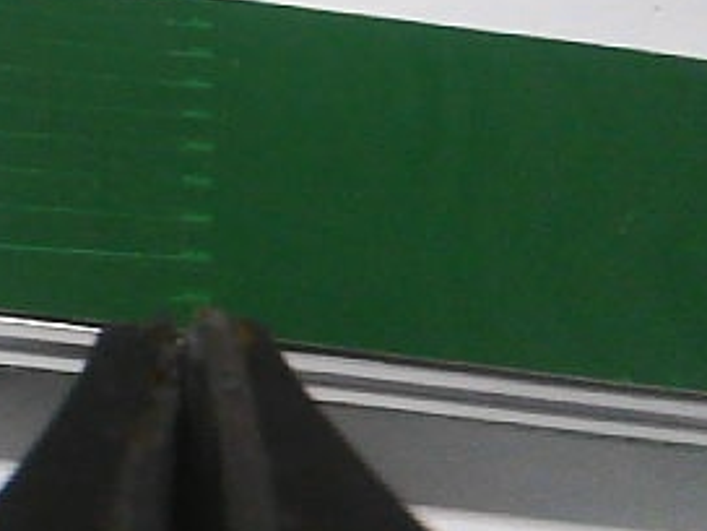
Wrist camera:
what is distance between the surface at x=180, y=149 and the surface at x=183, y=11 6.7 cm
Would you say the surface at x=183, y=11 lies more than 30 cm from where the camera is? yes
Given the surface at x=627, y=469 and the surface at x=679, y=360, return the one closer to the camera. the surface at x=679, y=360
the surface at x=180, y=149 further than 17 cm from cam yes
